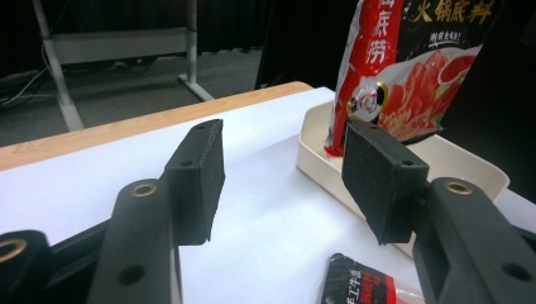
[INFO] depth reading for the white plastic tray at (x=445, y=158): 37.6 cm
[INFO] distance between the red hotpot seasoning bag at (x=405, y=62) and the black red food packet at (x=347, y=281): 21.7 cm
